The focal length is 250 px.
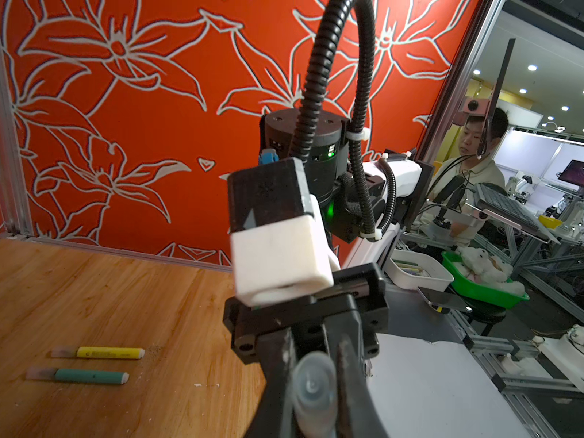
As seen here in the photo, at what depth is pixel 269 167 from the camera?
0.315 feet

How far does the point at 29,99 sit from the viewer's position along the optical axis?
59.1 cm

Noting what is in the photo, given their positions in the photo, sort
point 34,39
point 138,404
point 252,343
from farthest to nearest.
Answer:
point 34,39 → point 138,404 → point 252,343

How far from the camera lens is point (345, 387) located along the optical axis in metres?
0.069

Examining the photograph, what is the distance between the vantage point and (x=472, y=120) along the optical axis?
24.59 inches

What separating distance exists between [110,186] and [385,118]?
0.748 meters

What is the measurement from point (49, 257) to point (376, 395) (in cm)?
79.0

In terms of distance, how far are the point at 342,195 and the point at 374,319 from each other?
110 millimetres

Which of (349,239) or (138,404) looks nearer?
(349,239)

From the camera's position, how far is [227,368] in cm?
48.8

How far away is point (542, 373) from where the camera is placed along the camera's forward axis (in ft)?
2.095

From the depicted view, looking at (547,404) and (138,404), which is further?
(547,404)

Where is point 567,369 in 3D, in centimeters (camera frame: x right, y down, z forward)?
(76.0, 39.0, 63.1)

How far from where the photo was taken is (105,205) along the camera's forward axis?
707mm

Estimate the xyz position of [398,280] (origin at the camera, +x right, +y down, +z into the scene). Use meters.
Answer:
(0.374, 0.201, 0.839)

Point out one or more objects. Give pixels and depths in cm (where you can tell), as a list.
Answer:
- clear pen cap (313, 387)
- green pen (87, 375): 42.4 cm
- yellow pen (110, 353): 46.0 cm

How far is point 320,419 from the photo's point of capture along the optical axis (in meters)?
0.065

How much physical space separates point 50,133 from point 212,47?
0.432 m
